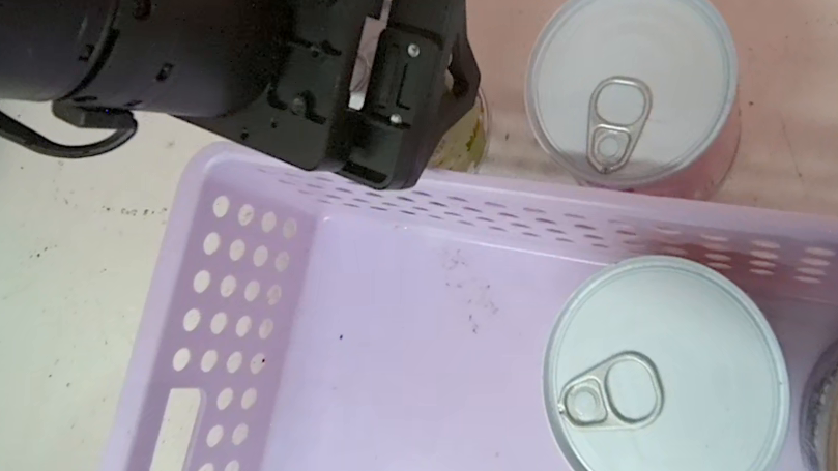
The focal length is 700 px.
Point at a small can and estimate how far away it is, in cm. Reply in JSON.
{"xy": [630, 90], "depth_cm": 25.3}
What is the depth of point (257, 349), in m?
0.323
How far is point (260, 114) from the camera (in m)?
0.219
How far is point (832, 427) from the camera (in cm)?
16.1
